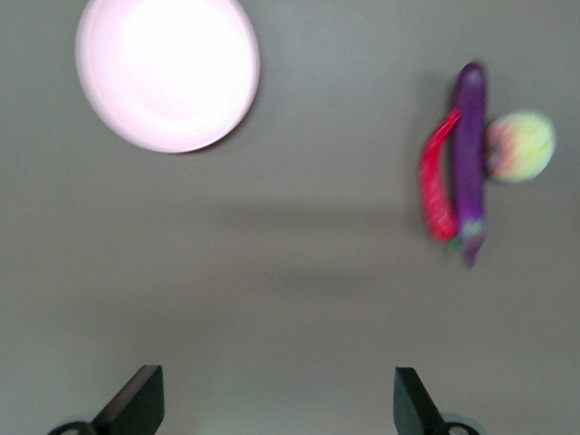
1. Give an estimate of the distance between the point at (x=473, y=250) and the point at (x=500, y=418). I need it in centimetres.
Roughly 30.0 cm in a straight line.
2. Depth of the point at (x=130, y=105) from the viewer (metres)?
About 0.476 m from the camera.
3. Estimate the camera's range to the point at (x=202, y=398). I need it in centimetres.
About 58.6 cm.
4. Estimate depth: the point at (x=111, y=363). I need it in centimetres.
Maybe 57.6 cm.
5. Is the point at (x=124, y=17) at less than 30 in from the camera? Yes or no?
Yes
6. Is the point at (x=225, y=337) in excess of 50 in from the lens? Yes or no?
No
